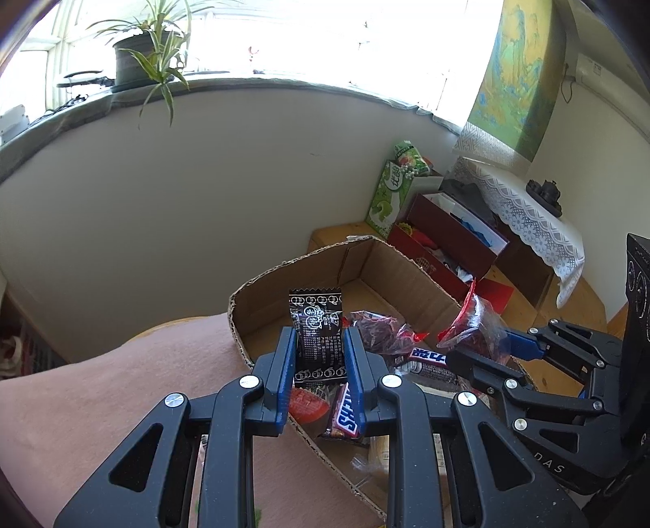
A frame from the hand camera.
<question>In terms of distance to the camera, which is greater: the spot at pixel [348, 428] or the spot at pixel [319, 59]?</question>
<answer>The spot at pixel [319, 59]</answer>
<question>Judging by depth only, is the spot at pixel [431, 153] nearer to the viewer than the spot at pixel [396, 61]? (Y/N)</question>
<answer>Y</answer>
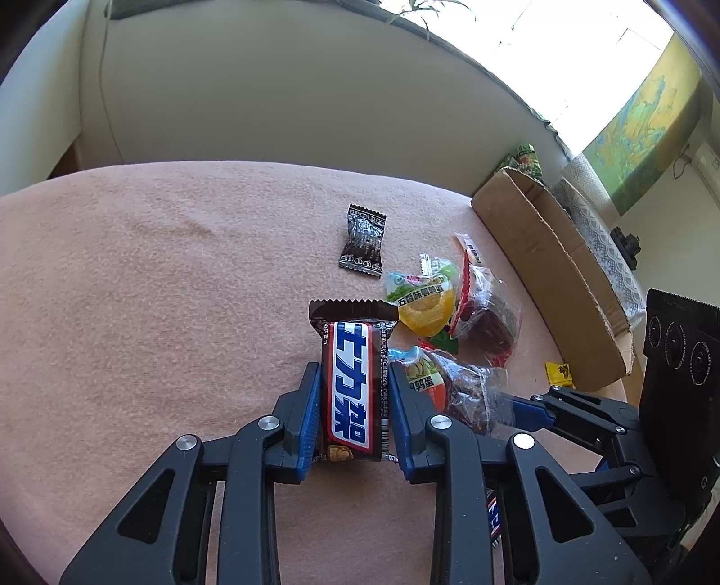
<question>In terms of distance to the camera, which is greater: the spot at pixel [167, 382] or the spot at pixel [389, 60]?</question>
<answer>The spot at pixel [389, 60]</answer>
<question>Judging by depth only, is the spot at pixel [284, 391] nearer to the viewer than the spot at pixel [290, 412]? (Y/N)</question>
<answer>N</answer>
